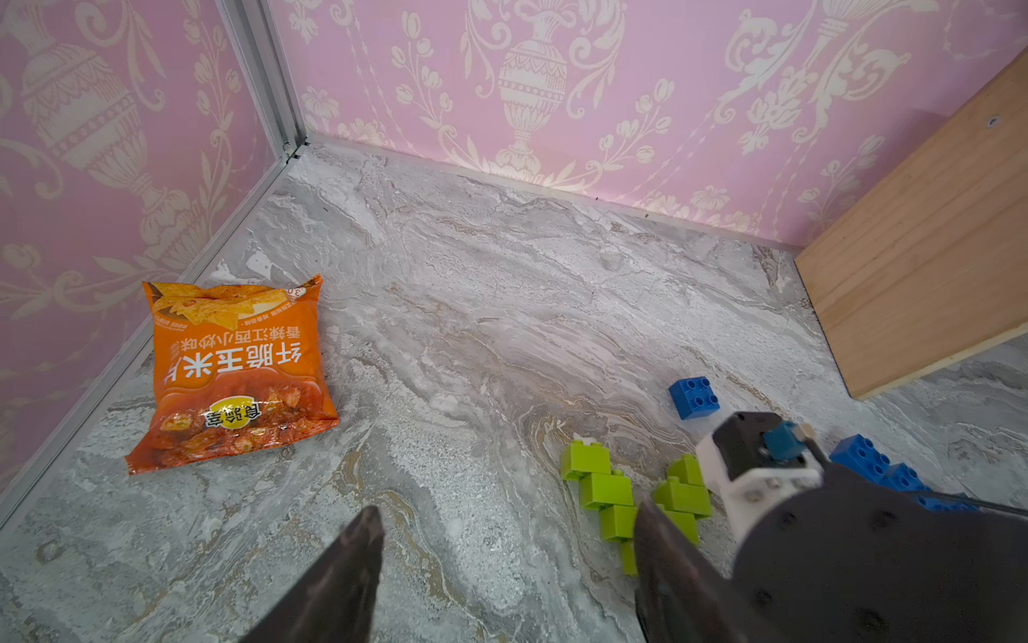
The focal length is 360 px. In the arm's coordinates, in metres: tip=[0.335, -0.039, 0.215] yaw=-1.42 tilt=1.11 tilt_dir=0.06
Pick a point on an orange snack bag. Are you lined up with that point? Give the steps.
Orange snack bag: pixel (234, 368)
Going straight down, the gripper lands at: (456, 567)
Gap right in the picture ≈ -0.173 m
Gap up in the picture ≈ 0.110 m
Picture right, in the arm's axes = (cos(yaw), sin(yaw)) = (cos(-1.42), sin(-1.42)) = (0.150, -0.989)
Picture up, in the arm's axes = (-sin(yaw), cos(yaw)) = (0.989, 0.150)
Move = gap right × picture right + gap up × picture up = -0.173 × (0.150, -0.989) + 0.110 × (0.989, 0.150) = (0.083, 0.188) m
Goal = tip + move = (0.335, -0.039) + (0.083, 0.188) = (0.418, 0.149) m
Length of the move = √(0.083² + 0.188²) = 0.206 m
Lined up (within 0.02 m)? 0.206 ≥ 0.02, so no
